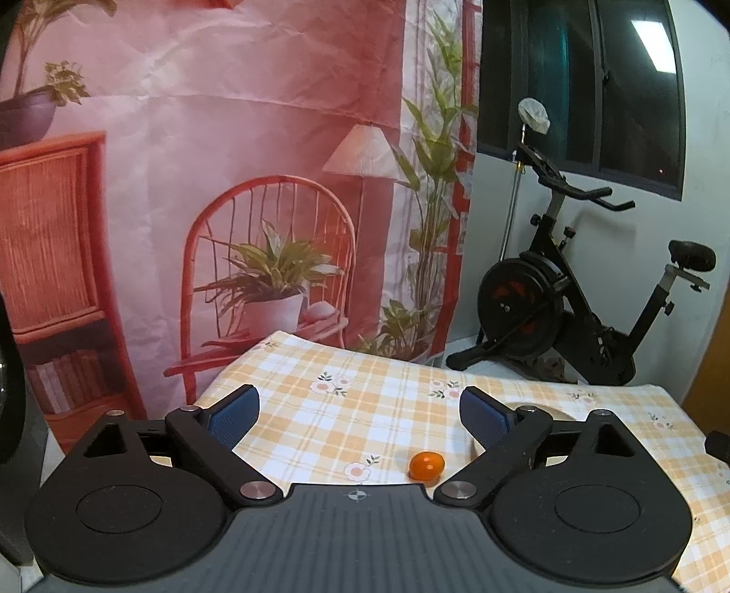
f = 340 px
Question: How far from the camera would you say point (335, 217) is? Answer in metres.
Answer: 0.723 metres

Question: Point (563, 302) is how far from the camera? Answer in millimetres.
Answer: 1270 millimetres

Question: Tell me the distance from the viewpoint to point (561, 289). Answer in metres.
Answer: 1.201 metres

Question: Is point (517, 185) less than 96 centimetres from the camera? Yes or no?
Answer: No

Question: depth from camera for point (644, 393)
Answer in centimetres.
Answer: 51.2 centimetres

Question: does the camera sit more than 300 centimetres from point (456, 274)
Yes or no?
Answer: No

